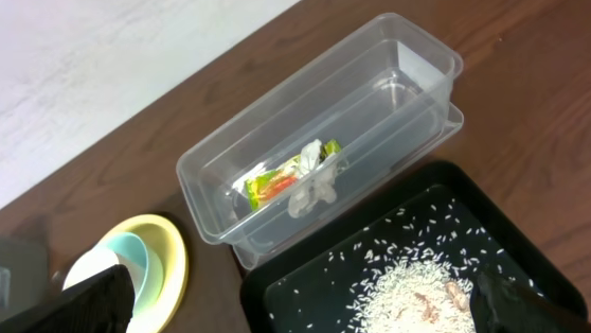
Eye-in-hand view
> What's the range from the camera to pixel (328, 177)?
0.363 m
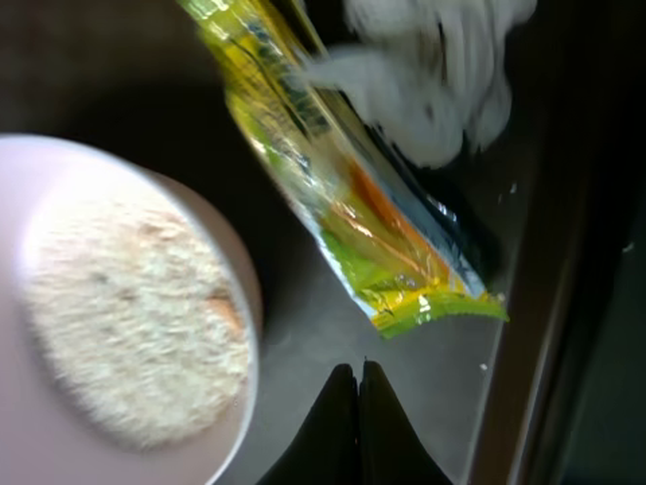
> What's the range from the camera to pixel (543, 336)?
0.156 m
